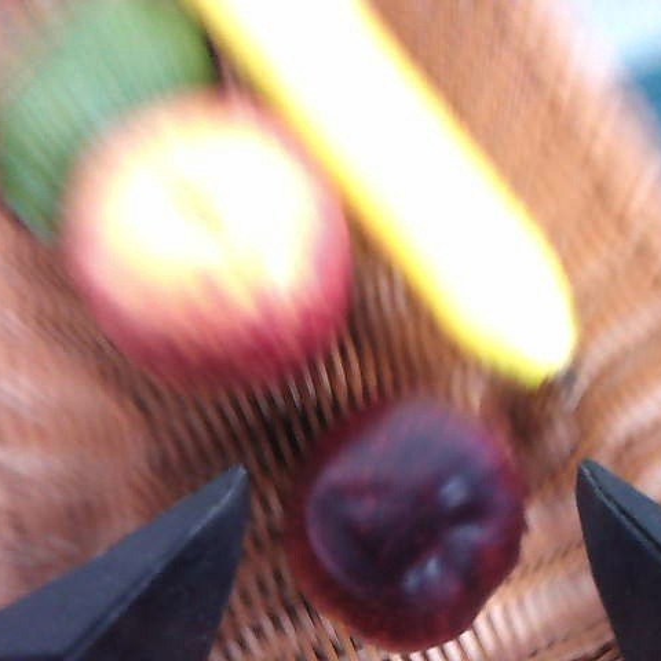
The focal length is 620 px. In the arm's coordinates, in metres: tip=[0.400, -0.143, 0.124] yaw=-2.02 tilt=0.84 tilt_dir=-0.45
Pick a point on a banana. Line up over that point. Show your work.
Banana: pixel (419, 192)
Going straight down, the gripper lands at: (420, 500)
Gap right in the picture ≈ 0.000 m
Gap up in the picture ≈ 0.093 m
Picture right, in the arm's axes = (cos(yaw), sin(yaw)) = (cos(-2.02), sin(-2.02)) = (-0.434, -0.901)
Picture up, in the arm's axes = (-sin(yaw), cos(yaw)) = (0.901, -0.434)
Move = gap right * picture right + gap up * picture up = 0.000 * (-0.434, -0.901) + 0.093 * (0.901, -0.434) = (0.084, -0.040) m
New position = tip + move = (0.400, -0.143) + (0.084, -0.040) = (0.484, -0.183) m
Length of the move = sqrt(0.084^2 + (-0.040)^2) = 0.093 m
Already lined up (within 0.02 m)? 0.093 >= 0.02, so no
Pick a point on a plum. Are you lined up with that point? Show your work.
Plum: pixel (413, 537)
Going straight down, the gripper lands at: (420, 500)
Gap right in the picture ≈ -0.001 m
Gap up in the picture ≈ -0.007 m
Picture right, in the arm's axes = (cos(yaw), sin(yaw)) = (cos(-2.02), sin(-2.02)) = (-0.434, -0.901)
Picture up, in the arm's axes = (-sin(yaw), cos(yaw)) = (0.901, -0.434)
Move = gap right * picture right + gap up * picture up = -0.001 * (-0.434, -0.901) + (-0.007) * (0.901, -0.434) = (-0.006, 0.004) m
New position = tip + move = (0.400, -0.143) + (-0.006, 0.004) = (0.394, -0.139) m
Length of the move = sqrt((-0.006)^2 + 0.004^2) = 0.007 m
Lined up (within 0.02 m)? 0.007 < 0.02, so yes
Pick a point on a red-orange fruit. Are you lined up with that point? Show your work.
Red-orange fruit: pixel (204, 241)
Going straight down, the gripper lands at: (420, 500)
Gap right in the picture ≈ -0.051 m
Gap up in the picture ≈ 0.058 m
Picture right, in the arm's axes = (cos(yaw), sin(yaw)) = (cos(-2.02), sin(-2.02)) = (-0.434, -0.901)
Picture up, in the arm's axes = (-sin(yaw), cos(yaw)) = (0.901, -0.434)
Move = gap right * picture right + gap up * picture up = -0.051 * (-0.434, -0.901) + 0.058 * (0.901, -0.434) = (0.074, 0.021) m
New position = tip + move = (0.400, -0.143) + (0.074, 0.021) = (0.474, -0.122) m
Length of the move = sqrt(0.074^2 + 0.021^2) = 0.077 m
Lined up (within 0.02 m)? 0.077 >= 0.02, so no
